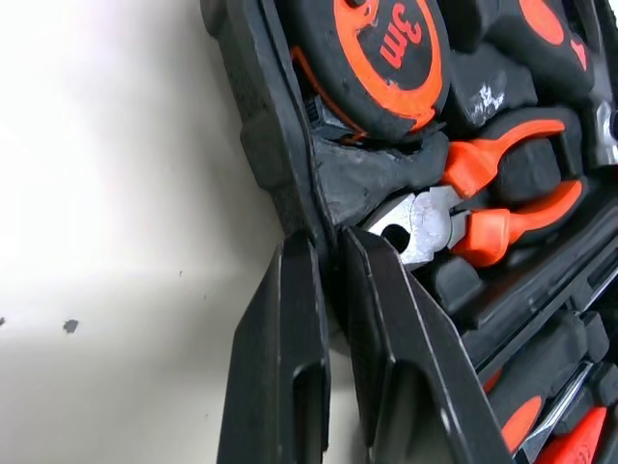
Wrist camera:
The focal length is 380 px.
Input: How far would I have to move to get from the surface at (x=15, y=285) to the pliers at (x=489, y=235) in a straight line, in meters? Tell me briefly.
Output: About 0.14 meters, straight-line.
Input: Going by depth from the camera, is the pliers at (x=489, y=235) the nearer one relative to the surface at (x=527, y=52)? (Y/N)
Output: Y
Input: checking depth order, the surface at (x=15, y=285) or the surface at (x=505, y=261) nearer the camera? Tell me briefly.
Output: The closer one is the surface at (x=15, y=285).
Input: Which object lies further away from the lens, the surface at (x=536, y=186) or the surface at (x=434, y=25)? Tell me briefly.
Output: The more distant is the surface at (x=536, y=186).
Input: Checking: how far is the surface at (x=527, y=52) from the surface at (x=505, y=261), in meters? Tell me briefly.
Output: roughly 0.09 meters
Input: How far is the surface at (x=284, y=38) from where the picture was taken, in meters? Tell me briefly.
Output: Depth: 0.09 meters.
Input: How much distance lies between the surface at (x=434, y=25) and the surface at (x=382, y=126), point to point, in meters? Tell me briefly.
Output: My estimate is 0.04 meters.
